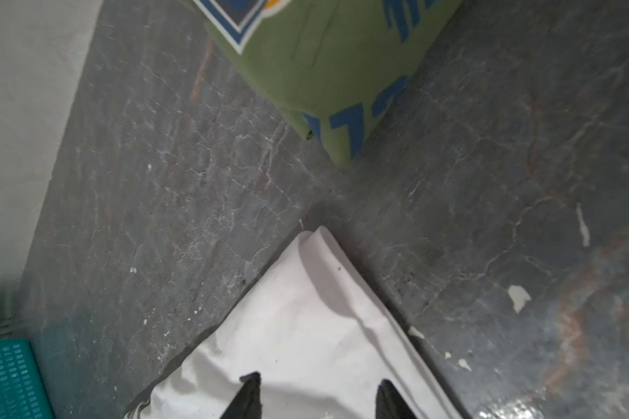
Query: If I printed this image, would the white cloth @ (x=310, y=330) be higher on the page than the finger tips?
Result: yes
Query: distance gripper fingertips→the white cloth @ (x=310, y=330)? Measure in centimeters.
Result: around 6.0 centimeters
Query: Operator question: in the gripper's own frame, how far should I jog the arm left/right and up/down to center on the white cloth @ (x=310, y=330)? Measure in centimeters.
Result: 1.0 centimeters left / 2.6 centimeters down
